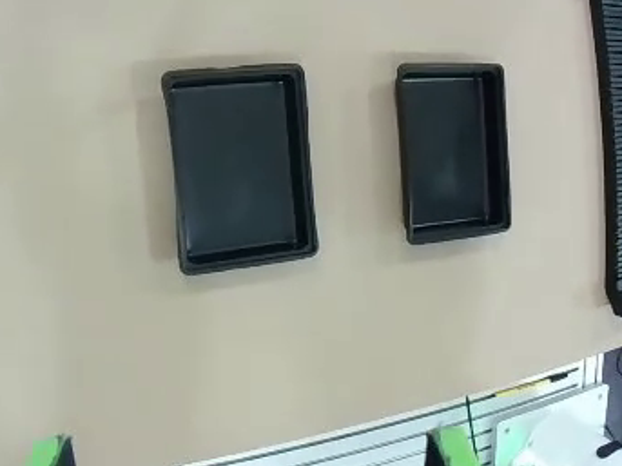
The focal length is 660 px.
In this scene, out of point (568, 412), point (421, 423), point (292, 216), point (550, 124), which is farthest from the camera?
point (568, 412)

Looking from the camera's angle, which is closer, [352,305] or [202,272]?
[202,272]

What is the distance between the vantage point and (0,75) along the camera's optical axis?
54.2 centimetres

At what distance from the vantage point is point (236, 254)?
2.071ft

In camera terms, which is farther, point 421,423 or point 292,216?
point 421,423

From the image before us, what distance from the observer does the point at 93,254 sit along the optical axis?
1.958ft

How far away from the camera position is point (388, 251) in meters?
0.71

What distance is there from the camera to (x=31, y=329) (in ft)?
1.91

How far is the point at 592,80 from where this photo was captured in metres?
0.79

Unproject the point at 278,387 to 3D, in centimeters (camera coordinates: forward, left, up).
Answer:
(68.6, 3.4, -16.5)

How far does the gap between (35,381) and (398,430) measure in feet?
1.74

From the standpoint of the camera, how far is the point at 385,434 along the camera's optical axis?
90.5 cm

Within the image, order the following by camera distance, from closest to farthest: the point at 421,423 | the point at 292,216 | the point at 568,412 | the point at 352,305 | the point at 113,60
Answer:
the point at 113,60, the point at 292,216, the point at 352,305, the point at 421,423, the point at 568,412

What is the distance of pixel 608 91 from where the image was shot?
782 mm

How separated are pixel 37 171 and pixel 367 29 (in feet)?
1.20

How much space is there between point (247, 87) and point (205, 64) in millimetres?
47

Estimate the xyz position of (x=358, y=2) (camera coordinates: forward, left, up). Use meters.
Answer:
(0.660, -0.053, 0.242)

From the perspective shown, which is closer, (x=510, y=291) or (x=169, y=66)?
(x=169, y=66)

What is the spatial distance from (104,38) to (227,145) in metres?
0.16

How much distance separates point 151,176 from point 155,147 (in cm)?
2.8

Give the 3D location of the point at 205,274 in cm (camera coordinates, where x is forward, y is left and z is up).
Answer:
(64.0, 10.4, -4.1)

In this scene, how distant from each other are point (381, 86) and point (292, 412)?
36.4cm

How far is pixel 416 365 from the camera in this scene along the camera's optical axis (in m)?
0.74
